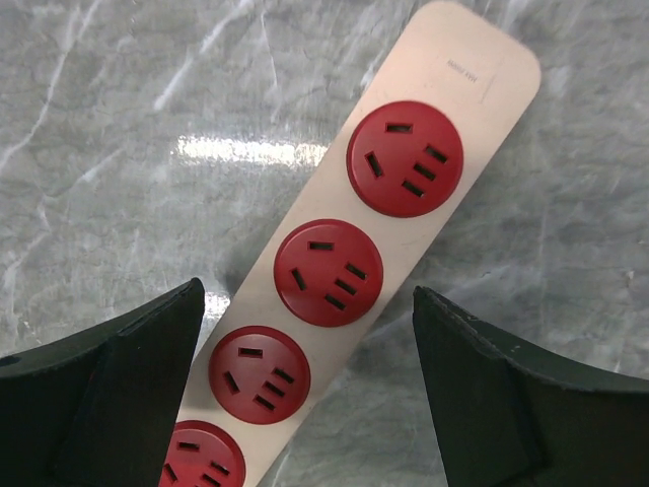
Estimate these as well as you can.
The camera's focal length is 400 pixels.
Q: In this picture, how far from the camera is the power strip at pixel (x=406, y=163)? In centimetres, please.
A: 12.5 cm
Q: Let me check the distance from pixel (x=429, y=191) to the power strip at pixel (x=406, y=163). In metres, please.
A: 0.011 m
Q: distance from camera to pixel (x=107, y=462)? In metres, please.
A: 0.085 m
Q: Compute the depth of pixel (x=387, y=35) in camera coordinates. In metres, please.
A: 0.149 m
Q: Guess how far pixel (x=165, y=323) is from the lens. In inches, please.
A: 4.5 in
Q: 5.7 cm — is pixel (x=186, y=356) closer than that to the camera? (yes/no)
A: No
